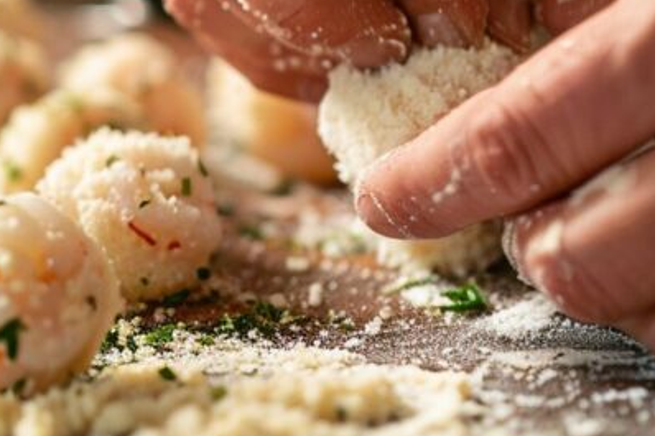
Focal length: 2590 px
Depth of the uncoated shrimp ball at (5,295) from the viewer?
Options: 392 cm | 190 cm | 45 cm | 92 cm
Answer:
45 cm
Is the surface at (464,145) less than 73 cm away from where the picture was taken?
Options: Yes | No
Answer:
Yes
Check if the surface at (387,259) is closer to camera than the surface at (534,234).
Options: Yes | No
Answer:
No
